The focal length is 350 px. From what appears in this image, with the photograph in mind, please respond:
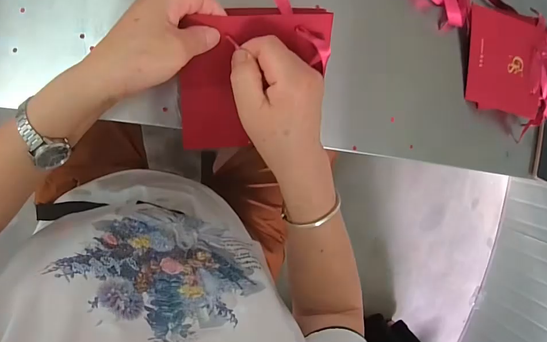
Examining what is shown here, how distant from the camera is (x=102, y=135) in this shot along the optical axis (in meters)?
0.44

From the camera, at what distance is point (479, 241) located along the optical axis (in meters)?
1.72

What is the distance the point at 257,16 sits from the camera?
0.28m

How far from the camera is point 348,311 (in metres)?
0.36

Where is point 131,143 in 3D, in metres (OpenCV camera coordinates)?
(-0.207, -0.040, 0.489)

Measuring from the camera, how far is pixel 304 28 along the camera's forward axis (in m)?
0.29

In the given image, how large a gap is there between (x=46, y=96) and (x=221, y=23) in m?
0.15

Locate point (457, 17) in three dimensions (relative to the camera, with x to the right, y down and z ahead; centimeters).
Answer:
(27.0, -19.4, 40.7)

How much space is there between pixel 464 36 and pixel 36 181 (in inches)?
22.52

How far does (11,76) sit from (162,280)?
254 mm

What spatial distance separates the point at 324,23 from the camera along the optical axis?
30.1 cm

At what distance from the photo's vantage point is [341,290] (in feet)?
1.14

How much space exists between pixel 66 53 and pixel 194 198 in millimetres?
227

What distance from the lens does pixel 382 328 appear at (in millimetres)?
1367

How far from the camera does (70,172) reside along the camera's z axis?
0.42 m

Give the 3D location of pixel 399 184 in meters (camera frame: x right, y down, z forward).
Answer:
(0.515, 0.060, 1.365)
